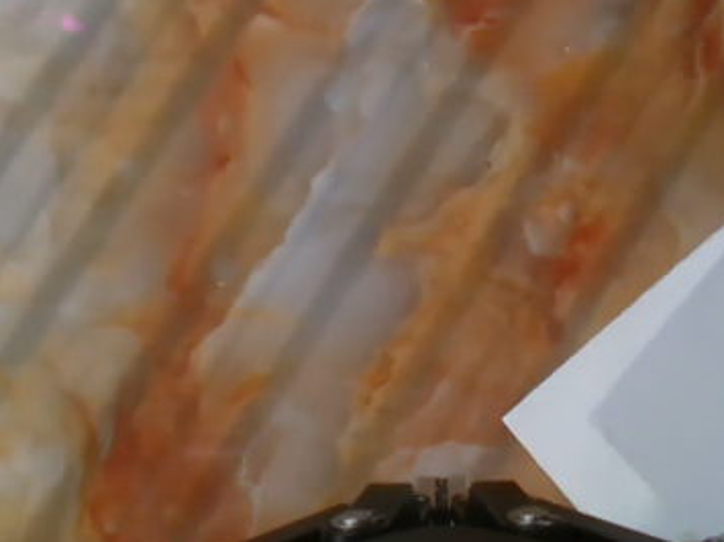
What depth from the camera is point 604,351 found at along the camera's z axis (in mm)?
326

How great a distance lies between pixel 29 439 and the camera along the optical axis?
1.076ft

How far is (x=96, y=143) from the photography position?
0.327 metres

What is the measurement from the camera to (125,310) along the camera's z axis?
32.7 centimetres

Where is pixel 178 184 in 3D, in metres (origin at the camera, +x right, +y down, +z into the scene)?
(-0.063, -0.030, 0.327)

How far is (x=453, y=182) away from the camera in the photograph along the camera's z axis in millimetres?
326

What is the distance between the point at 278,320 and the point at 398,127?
0.080 metres

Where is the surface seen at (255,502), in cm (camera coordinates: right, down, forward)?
(-3.6, 8.0, 32.7)

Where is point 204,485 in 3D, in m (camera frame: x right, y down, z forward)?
(-0.053, 0.074, 0.328)

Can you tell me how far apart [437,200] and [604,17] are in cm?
9.1

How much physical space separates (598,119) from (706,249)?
62 mm

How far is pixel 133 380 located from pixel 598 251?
16.9cm

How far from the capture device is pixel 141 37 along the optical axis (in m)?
0.326

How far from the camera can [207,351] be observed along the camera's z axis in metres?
0.327

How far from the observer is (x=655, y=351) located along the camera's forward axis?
0.325 meters

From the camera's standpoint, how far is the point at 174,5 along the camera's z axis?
326mm

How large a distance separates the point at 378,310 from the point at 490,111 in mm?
82

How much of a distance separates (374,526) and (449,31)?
0.231 m
